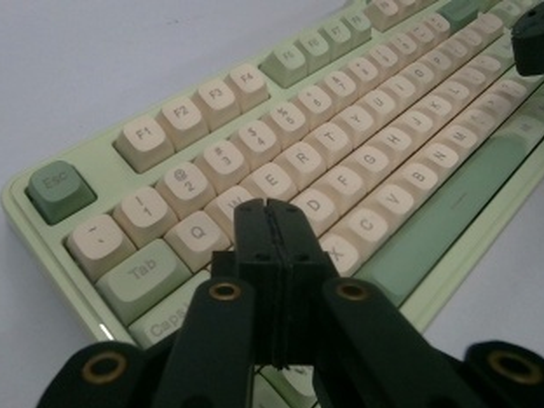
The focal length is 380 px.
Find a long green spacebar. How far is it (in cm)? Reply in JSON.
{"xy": [398, 267], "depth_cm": 13.8}
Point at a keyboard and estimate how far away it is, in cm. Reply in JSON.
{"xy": [380, 124], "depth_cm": 18.1}
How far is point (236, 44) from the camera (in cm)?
25.1
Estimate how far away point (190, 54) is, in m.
0.241
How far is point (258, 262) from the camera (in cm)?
7.6
